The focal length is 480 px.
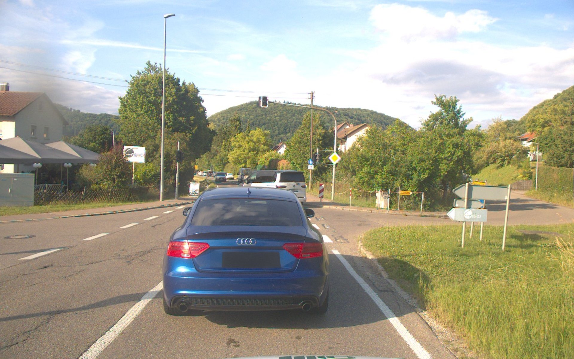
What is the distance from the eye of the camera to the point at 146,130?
5614 cm

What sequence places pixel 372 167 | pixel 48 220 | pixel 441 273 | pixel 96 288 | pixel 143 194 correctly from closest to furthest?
pixel 96 288 → pixel 441 273 → pixel 48 220 → pixel 372 167 → pixel 143 194

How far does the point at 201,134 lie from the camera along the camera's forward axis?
72.1 meters

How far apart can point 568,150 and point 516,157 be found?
1540cm

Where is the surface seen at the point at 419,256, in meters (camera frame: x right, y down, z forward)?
(2.45, 1.45, 9.22)

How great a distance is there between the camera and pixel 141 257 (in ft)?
30.7

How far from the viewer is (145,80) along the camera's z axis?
234 ft

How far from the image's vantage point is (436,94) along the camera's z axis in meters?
28.7

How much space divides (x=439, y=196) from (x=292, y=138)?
3085 centimetres

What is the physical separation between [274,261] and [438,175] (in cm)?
2685

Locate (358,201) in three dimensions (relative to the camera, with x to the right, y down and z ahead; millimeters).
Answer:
(4391, 1553, 31880)

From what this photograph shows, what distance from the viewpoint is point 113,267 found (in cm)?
828

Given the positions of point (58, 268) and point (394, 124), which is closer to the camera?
point (58, 268)

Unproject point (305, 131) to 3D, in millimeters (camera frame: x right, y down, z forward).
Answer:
(1527, -4876, 54589)

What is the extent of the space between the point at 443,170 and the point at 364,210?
17.8ft

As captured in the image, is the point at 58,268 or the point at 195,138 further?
the point at 195,138

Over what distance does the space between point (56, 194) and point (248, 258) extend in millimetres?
22861

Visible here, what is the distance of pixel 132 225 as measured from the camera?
16.1 meters

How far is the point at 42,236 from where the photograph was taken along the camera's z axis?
44.1 ft

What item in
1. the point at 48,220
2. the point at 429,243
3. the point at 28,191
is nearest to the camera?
the point at 429,243

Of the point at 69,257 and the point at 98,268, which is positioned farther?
the point at 69,257

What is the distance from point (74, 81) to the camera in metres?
42.7

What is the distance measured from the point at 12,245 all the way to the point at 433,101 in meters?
23.7
